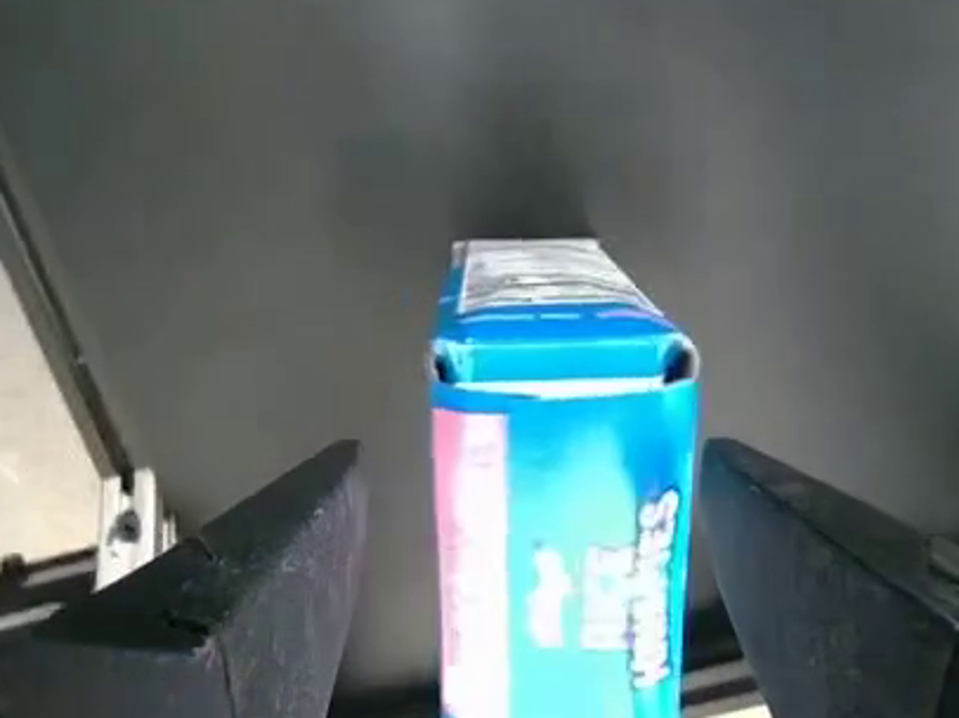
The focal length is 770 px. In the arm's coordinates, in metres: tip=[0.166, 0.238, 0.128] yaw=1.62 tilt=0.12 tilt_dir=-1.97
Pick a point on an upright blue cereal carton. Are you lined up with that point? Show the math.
Upright blue cereal carton: at (565, 518)
Going straight down, the gripper lands at: (556, 471)
Offset right in the picture: about 0.002 m
Offset up in the picture: about -0.007 m
Picture right, in the arm's axes = (cos(yaw), sin(yaw)) = (cos(1.62), sin(1.62)) = (-0.049, 0.999)
Picture up, in the arm's axes = (-sin(yaw), cos(yaw)) = (-0.999, -0.049)
Move = offset right * picture right + offset up * picture up = 0.002 * (-0.049, 0.999) + (-0.007) * (-0.999, -0.049) = (0.007, 0.002) m
Goal = tip + move = (0.166, 0.238) + (0.007, 0.002) = (0.173, 0.240) m
Length of the move = sqrt(0.007^2 + 0.002^2) = 0.007 m
Lined up (within 0.02 m)? 0.007 < 0.02, so yes
